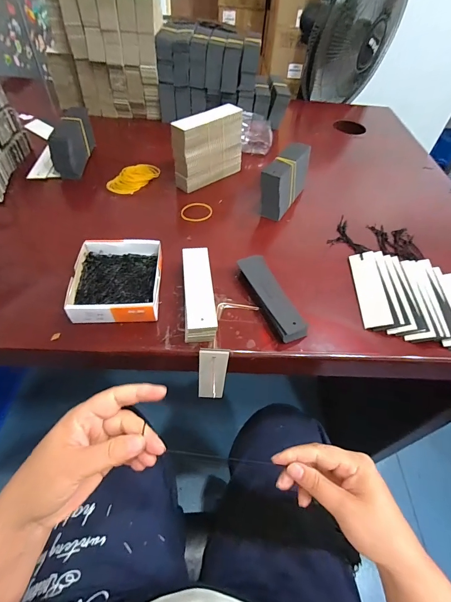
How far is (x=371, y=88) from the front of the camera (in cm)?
206.8

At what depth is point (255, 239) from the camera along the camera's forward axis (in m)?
0.553

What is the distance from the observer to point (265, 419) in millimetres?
554

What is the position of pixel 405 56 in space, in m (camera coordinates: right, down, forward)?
(1.071, -1.456, 1.901)

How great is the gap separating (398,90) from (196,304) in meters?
2.375

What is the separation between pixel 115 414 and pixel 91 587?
0.264 meters

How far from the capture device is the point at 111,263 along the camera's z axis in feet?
1.346

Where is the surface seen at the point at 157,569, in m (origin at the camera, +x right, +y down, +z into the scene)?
(-0.087, 0.344, 0.408)

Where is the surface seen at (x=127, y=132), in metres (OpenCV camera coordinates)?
(-0.213, -0.367, 0.695)

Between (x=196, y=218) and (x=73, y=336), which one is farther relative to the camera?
(x=196, y=218)

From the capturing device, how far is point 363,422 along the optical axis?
0.912 metres

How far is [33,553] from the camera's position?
0.831ft

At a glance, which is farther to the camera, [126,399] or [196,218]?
[196,218]

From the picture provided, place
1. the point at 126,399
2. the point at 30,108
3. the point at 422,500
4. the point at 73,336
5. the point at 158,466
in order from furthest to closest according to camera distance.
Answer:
the point at 30,108, the point at 422,500, the point at 158,466, the point at 73,336, the point at 126,399

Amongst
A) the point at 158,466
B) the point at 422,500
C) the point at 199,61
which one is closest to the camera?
the point at 158,466

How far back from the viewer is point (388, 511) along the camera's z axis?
0.888ft

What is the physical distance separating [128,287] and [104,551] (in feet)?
1.075

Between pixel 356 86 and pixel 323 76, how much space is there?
14.7cm

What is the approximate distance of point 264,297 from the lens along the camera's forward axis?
0.385 metres

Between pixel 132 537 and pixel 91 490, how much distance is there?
0.644 ft

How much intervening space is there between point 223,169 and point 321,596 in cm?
62.2

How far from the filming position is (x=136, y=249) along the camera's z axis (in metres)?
0.428

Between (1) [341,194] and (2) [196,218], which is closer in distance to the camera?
(2) [196,218]
